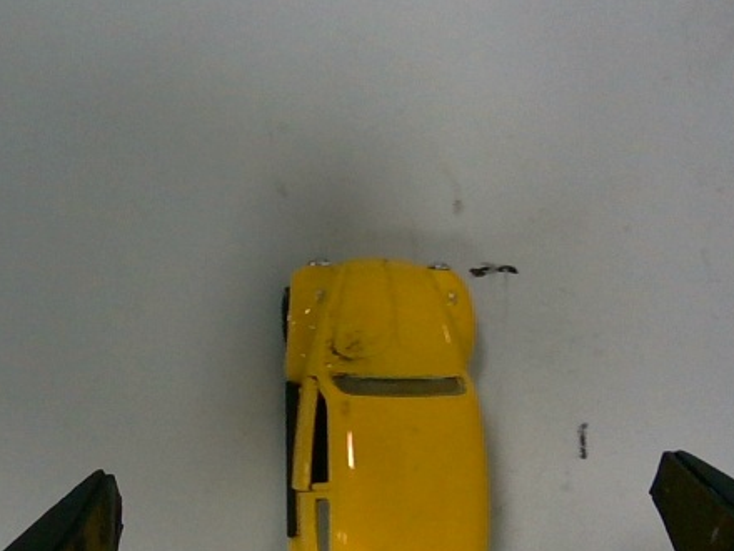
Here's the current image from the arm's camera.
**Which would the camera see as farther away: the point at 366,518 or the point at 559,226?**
I think the point at 559,226.

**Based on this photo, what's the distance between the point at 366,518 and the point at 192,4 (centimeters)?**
15.4 cm

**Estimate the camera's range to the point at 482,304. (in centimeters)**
I'd estimate 18.9 cm.

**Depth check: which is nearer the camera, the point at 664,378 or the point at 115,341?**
The point at 115,341 is closer.

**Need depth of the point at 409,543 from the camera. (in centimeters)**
The point at 409,543 sits about 12.7 cm away.

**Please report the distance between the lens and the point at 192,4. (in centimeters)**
Roughly 19.6 cm.

